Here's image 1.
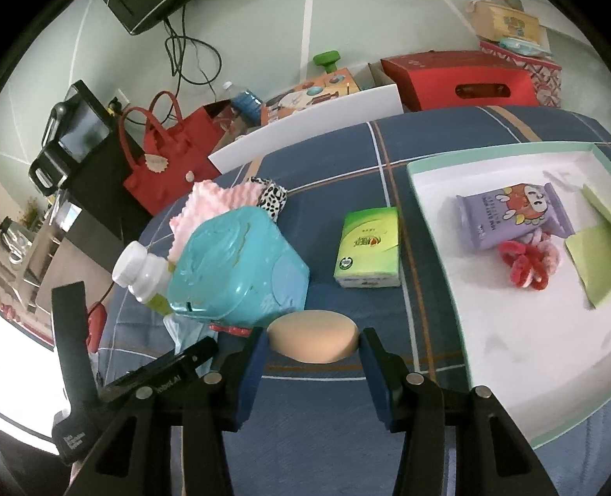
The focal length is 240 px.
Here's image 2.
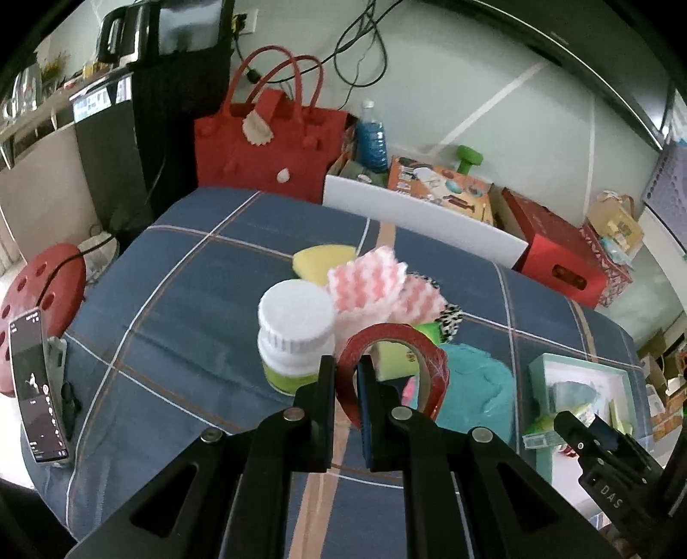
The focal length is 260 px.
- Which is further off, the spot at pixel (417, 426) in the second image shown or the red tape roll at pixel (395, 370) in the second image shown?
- The red tape roll at pixel (395, 370) in the second image shown sits farther back.
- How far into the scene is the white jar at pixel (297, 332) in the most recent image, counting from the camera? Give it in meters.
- Depth: 0.156 m.
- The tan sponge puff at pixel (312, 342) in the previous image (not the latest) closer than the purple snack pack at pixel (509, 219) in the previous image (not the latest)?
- yes
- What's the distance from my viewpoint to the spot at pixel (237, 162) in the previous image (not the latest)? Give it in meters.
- Maybe 0.477 m.
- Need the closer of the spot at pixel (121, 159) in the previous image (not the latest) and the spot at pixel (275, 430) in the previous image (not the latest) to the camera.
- Should be the spot at pixel (275, 430) in the previous image (not the latest).
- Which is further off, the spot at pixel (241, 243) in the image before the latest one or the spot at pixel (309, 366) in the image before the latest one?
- That would be the spot at pixel (309, 366) in the image before the latest one.
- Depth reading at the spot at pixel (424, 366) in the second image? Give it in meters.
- It's roughly 0.116 m from the lens.
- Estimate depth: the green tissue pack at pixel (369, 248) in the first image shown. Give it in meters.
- Approximately 0.171 m.
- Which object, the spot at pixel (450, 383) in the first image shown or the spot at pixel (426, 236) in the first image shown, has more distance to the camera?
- The more distant is the spot at pixel (426, 236) in the first image shown.
